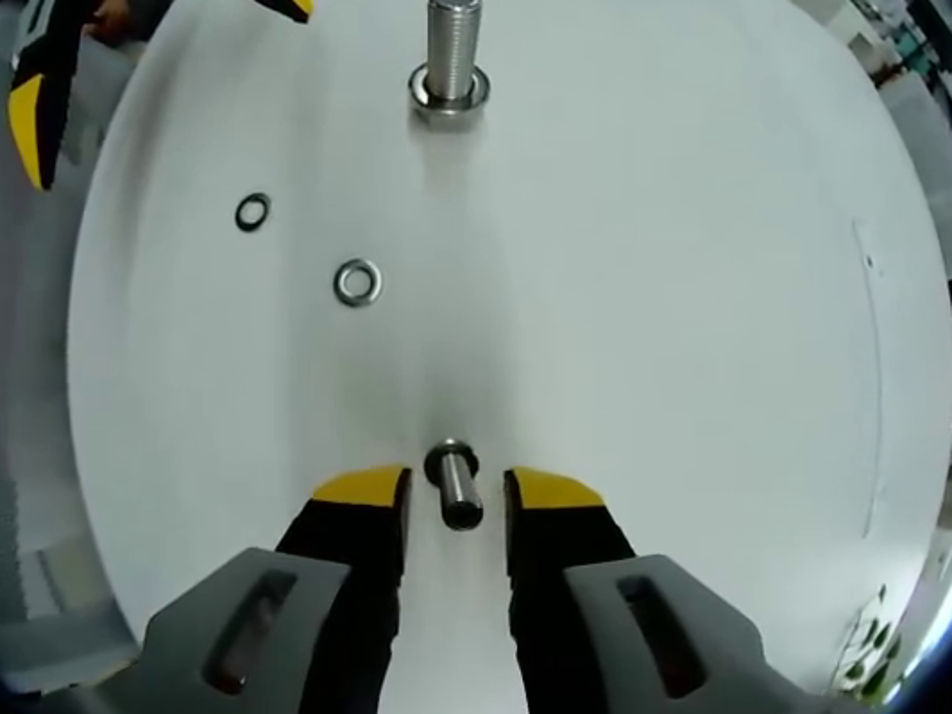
Input: Estimate how far from the lens the small washer seen at (353, 297) is.
Output: about 14.6 centimetres
Input: For a two-finger grasp, how wide is the small washer seen at (353, 297)?
Output: about 1.9 centimetres
